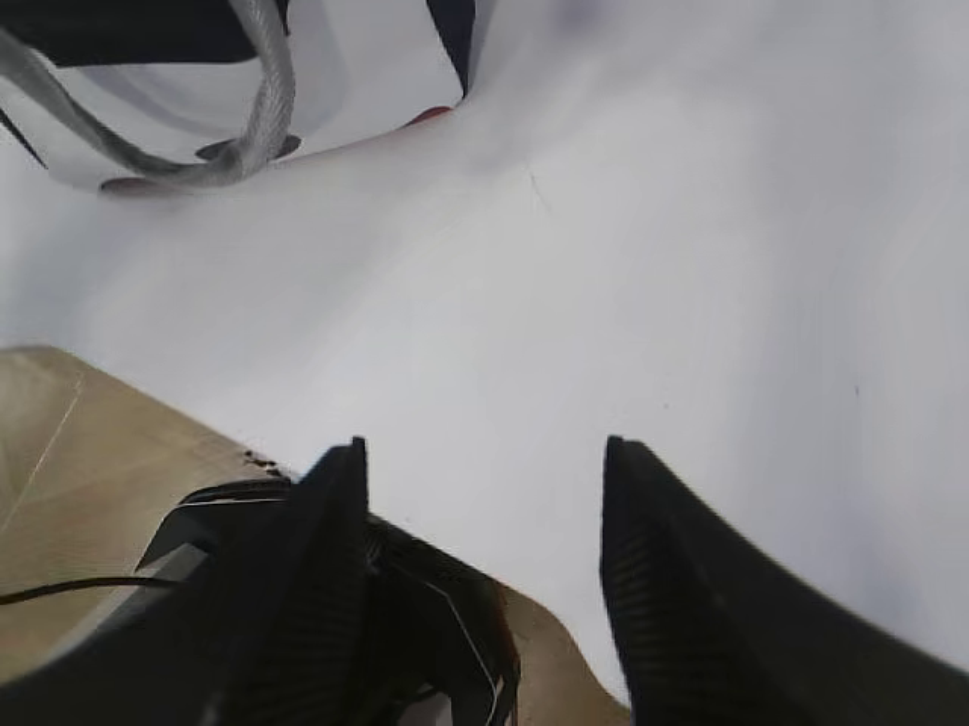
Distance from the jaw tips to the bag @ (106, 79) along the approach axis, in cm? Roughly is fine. 22 cm
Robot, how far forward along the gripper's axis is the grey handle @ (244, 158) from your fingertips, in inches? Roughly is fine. 9 in
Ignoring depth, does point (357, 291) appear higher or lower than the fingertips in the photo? higher
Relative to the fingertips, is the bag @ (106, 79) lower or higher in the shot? higher
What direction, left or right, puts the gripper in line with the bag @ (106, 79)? left
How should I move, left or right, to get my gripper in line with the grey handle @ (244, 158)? left
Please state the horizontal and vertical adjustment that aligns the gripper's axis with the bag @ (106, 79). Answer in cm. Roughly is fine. left: 15 cm / up: 4 cm
